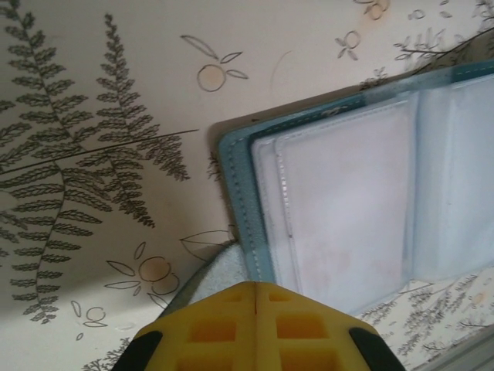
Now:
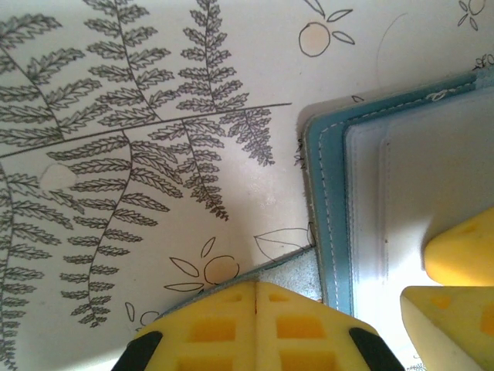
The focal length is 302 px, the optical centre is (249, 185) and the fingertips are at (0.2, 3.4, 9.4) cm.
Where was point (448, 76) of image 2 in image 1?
[337, 97]
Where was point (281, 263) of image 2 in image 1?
[211, 259]
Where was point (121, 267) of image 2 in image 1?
[64, 271]
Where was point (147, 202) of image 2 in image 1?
[82, 216]
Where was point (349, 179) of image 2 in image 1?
[259, 183]
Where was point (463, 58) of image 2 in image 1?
[348, 82]
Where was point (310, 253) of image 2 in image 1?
[235, 247]
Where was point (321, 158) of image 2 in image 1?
[232, 167]
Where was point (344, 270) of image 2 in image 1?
[265, 259]
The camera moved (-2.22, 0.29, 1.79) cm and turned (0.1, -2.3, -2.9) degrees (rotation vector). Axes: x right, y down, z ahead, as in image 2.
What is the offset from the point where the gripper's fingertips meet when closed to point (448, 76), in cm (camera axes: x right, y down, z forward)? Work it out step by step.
Same point in image 1: (337, 97)
Lens distortion: small
Corrected for the turn = (337, 97) rotated by (-0.1, 2.3, 2.9) degrees = (355, 101)
Shift in x = 355 - 448 = -93 px
Pixels from centre = 355 - 249 = 106 px
Depth = (focal length * move right - pixels from centre * move ahead) / shift = (302 * (-2.22) - 106 * 1.79) / (-93) = (-670.44 - 189.74) / (-93) = -860.18 / (-93) = 9.2 cm
Right of the camera = (x - centre x) * depth / focal length = (448 - 249) * 9.2 / 302 = 6.1 cm
Down from the camera = (y - centre y) * depth / focal length = (76 - 185) * 9.2 / 302 = -3.3 cm
Offset = (right, down, depth) - fingertips = (6.1, -3.3, 9.2) - (0.2, 3.4, 9.4) = (5.9, -6.7, -0.2) cm
Would closing now pinch that exact spot? no
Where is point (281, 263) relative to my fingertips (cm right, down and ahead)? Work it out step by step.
Same point in image 1: (211, 259)
Lens distortion: small
Corrected for the turn = (211, 259) rotated by (-0.1, 2.3, 2.9) degrees = (220, 258)
Shift in x = 220 - 281 = -61 px
Pixels from centre = 220 - 249 = -29 px
Depth = (focal length * move right - pixels from centre * move ahead) / shift = (302 * (-2.22) - (-29) * 1.79) / (-61) = (-670.44 - (-51.91)) / (-61) = -618.53 / (-61) = 10.1 cm
Right of the camera = (x - centre x) * depth / focal length = (281 - 249) * 10.1 / 302 = 1.1 cm
Down from the camera = (y - centre y) * depth / focal length = (263 - 185) * 10.1 / 302 = 2.6 cm
Offset = (right, down, depth) - fingertips = (1.1, 2.6, 10.1) - (0.2, 3.4, 9.4) = (0.9, -0.8, 0.7) cm
Would closing now pinch that exact spot? maybe
